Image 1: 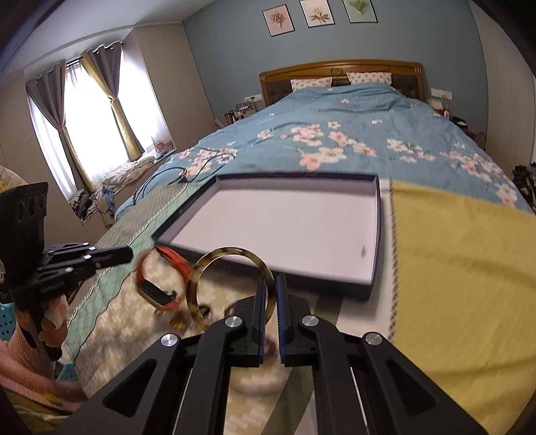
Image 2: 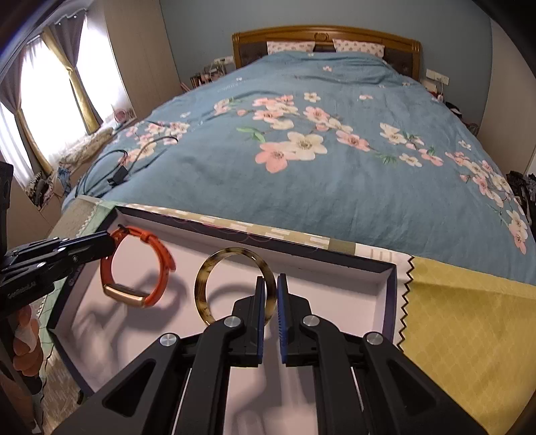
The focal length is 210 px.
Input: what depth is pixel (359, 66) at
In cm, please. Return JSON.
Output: {"value_cm": 100.0}
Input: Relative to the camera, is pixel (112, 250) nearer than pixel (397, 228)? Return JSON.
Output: {"value": true}
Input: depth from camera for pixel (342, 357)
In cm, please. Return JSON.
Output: {"value_cm": 5.6}
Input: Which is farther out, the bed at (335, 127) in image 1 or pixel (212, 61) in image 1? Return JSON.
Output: {"value": "pixel (212, 61) in image 1"}
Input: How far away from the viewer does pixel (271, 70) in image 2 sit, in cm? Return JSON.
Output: {"value_cm": 107.6}
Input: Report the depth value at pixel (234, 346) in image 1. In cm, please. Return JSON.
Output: {"value_cm": 6.9}
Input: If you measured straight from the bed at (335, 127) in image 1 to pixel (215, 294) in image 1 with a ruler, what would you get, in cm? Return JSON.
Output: {"value_cm": 83.3}
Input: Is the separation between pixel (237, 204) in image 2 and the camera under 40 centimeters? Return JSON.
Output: {"value": true}
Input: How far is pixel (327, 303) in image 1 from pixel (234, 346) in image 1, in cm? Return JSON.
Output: {"value_cm": 12.6}
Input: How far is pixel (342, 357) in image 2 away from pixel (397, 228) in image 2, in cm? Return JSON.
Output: {"value_cm": 26.8}
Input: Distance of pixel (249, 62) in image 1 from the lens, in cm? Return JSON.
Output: {"value_cm": 186.1}
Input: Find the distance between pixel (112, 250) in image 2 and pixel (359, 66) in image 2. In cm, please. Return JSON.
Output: {"value_cm": 166.4}
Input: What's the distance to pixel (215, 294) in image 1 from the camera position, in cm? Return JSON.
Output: {"value_cm": 21.2}
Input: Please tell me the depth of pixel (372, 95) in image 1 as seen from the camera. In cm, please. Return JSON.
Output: {"value_cm": 125.4}
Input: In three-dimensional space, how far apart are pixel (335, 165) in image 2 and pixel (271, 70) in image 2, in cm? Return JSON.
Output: {"value_cm": 122.3}
